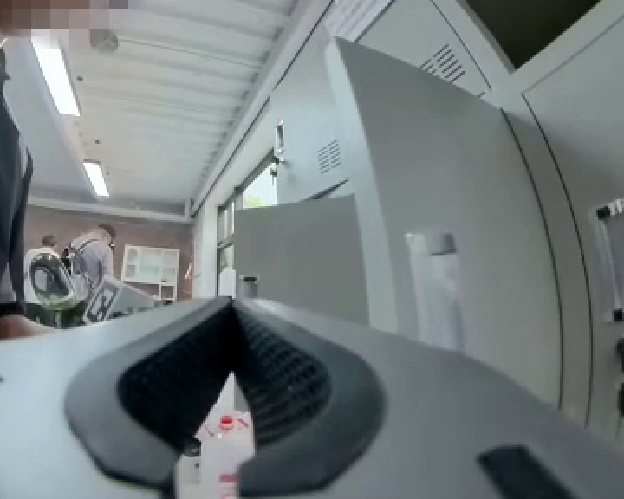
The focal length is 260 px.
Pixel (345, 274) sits 0.51 metres from the camera.
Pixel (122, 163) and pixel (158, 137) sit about 0.97 metres from each other.
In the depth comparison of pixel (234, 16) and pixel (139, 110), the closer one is pixel (234, 16).
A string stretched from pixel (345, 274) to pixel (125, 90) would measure 2.52 metres.
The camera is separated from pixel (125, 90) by 1.67 metres.
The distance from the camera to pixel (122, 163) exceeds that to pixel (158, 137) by 0.41 metres.
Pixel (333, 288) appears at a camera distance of 0.51 metres.
